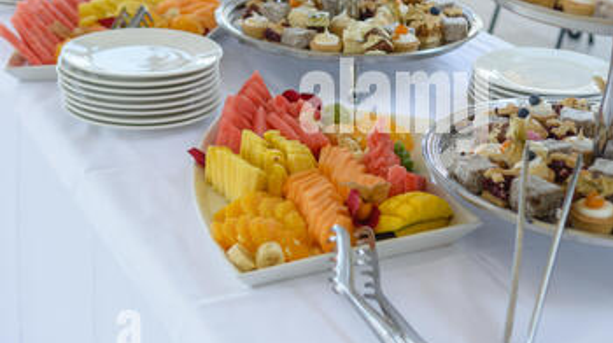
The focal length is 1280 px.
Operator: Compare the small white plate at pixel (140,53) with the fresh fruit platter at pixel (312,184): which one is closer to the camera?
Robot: That would be the fresh fruit platter.
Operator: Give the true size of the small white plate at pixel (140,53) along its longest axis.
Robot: 0.21 m or so.
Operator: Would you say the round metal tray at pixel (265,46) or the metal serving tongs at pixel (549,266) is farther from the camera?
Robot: The round metal tray.
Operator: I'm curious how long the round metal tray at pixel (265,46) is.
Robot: Around 0.36 m long.
